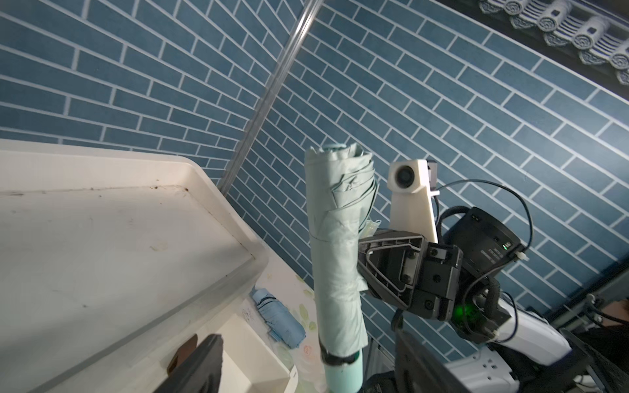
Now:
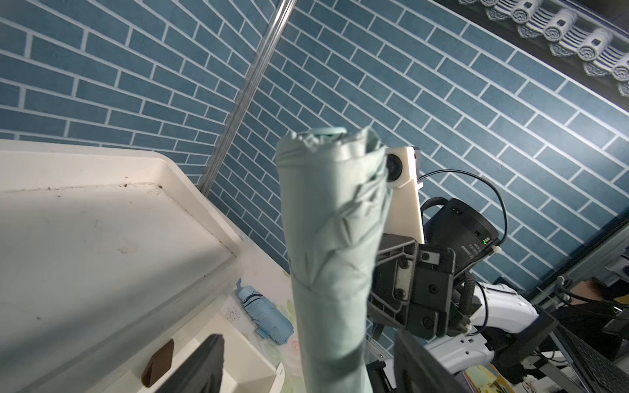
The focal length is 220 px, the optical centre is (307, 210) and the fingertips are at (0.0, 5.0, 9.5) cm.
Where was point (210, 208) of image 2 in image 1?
[231, 210]
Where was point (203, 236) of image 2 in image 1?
[225, 237]
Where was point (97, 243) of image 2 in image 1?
[132, 240]
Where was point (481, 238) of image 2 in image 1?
[501, 244]
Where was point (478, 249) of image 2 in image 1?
[499, 254]
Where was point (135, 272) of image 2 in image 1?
[165, 268]
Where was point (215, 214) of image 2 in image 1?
[235, 217]
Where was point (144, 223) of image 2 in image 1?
[173, 223]
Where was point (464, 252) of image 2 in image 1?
[484, 257]
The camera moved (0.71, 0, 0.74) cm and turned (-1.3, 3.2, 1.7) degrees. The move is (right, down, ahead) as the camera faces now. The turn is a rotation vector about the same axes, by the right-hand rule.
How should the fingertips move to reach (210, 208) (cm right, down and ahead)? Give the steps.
Same point in image 1: (231, 210)
Lens distortion: small
Corrected for the turn = (231, 210) rotated by (1.3, -3.2, -1.7) degrees = (217, 207)
Disparity in x = 217 - 210 = 7 px, too small to triangulate
Depth by eye ≈ 30.7 cm
Right of the camera = (x - centre x) · depth / focal length = (210 - 307) · 30.7 / 220 = -13.5 cm
Down from the camera = (y - centre y) · depth / focal length = (208 - 210) · 30.7 / 220 = -0.3 cm
Offset = (right, down, depth) - fingertips = (-13.5, -0.3, 30.7) - (0.0, 5.0, 9.5) = (-13.5, -5.3, 21.2) cm
Between the fingers? no
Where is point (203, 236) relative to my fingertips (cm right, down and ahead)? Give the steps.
Same point in image 1: (225, 237)
Lens distortion: small
Corrected for the turn = (225, 237) rotated by (1.3, -3.2, -1.7) degrees = (212, 235)
Disparity in x = 212 - 203 = 9 px, too small to triangulate
Depth by eye ≈ 28.0 cm
Right of the camera ≈ -13.1 cm
Down from the camera ≈ 3.1 cm
Offset = (right, down, depth) - fingertips = (-13.1, 3.1, 28.0) - (0.0, 5.0, 9.5) = (-13.1, -1.9, 18.5) cm
Between the fingers? no
